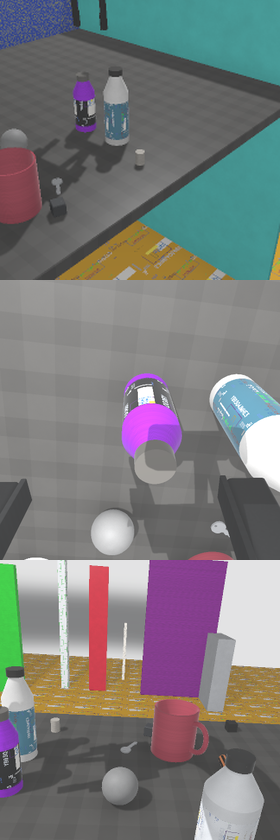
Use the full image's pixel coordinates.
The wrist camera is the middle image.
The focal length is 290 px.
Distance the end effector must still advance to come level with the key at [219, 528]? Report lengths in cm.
The key at [219, 528] is 22.8 centimetres ahead.

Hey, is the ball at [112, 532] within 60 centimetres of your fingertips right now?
yes

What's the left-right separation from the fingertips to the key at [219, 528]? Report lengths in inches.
Probably 4.6 inches to the right.

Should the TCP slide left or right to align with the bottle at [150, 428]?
Looks like right.

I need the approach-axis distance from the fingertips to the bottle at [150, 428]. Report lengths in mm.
Approx. 116 millimetres.

